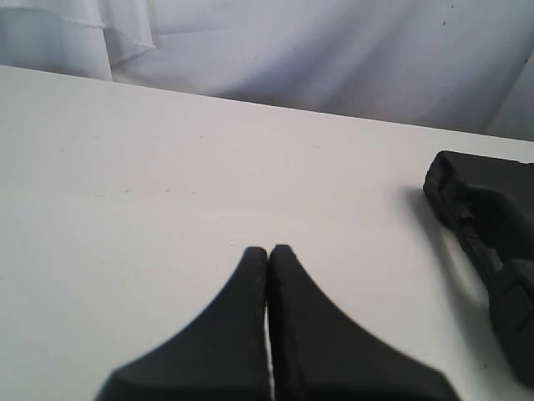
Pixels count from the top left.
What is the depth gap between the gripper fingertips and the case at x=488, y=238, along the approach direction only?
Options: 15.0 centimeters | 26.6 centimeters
26.6 centimeters
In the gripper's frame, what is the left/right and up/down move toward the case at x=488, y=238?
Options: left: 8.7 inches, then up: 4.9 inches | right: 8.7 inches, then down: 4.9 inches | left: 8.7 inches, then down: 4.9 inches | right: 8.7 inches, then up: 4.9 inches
right: 8.7 inches, then down: 4.9 inches
